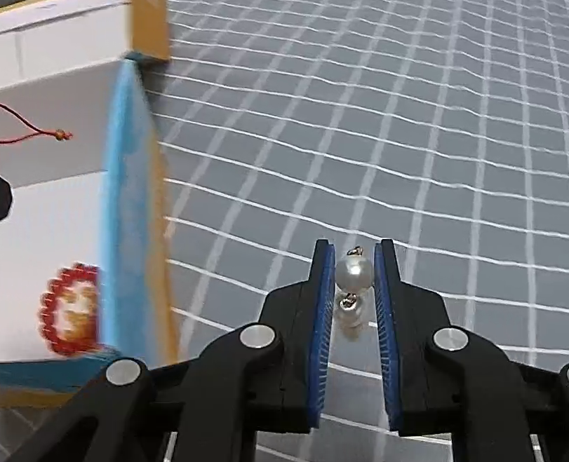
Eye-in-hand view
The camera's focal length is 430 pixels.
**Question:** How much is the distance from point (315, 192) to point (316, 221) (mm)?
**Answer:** About 30 mm

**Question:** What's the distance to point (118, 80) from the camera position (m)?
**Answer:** About 0.291 m

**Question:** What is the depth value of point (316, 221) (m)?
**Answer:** About 0.351 m

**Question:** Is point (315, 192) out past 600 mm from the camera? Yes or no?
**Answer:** No

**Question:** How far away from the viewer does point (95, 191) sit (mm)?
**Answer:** About 386 mm

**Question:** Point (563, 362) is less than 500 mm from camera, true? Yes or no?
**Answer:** Yes

